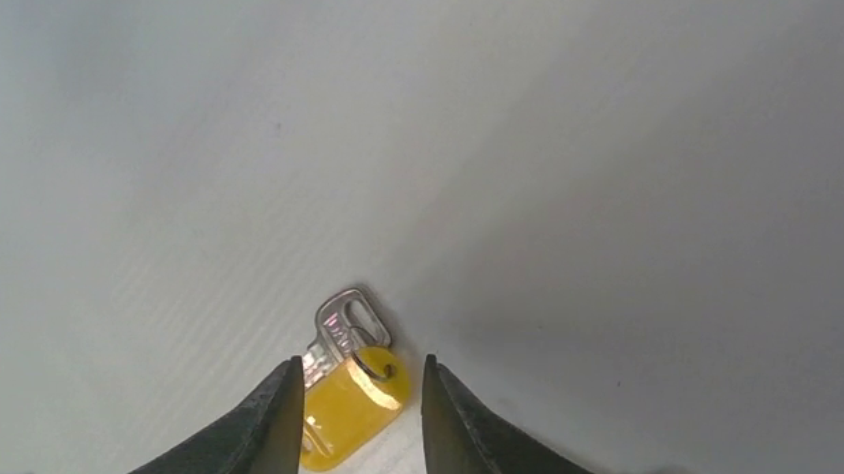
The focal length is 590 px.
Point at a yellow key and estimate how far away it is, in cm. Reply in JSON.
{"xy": [359, 395], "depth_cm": 16.8}
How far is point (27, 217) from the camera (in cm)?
24.1
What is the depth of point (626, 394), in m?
0.144
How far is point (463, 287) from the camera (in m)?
0.161
